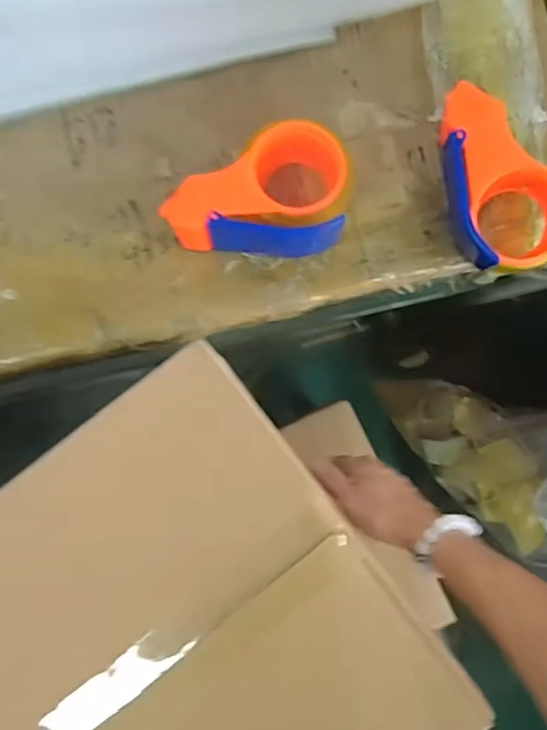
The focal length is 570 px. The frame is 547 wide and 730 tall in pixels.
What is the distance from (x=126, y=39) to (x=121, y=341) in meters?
0.573

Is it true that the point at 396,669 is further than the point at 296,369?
No

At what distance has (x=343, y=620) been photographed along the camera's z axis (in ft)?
1.203

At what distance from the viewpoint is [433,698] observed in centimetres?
35.3

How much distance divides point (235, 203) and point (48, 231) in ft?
0.593

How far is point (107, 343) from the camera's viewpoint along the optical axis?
506mm

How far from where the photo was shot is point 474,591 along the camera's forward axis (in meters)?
0.427

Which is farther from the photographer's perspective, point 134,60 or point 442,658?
point 134,60

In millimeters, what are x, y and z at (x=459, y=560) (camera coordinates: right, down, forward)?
(145, 153, 443)

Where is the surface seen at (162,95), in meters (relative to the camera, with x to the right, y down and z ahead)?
(-0.103, -0.249, 0.527)

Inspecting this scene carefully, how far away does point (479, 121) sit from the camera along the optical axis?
0.453m

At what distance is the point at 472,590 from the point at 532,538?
16.68 inches

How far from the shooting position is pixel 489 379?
1.140 meters

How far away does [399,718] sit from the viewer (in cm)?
36.1

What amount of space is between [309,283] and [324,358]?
738 mm

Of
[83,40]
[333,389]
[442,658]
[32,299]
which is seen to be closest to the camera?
[442,658]

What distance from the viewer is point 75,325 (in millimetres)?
505

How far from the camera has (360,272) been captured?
51.4 cm

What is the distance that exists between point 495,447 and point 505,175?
0.489 m

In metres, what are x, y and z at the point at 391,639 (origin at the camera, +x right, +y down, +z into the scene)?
(0.075, 0.174, 0.359)

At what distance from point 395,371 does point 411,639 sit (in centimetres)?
100.4

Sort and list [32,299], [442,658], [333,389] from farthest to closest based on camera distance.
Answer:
[333,389]
[32,299]
[442,658]

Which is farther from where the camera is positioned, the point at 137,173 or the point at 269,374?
the point at 269,374
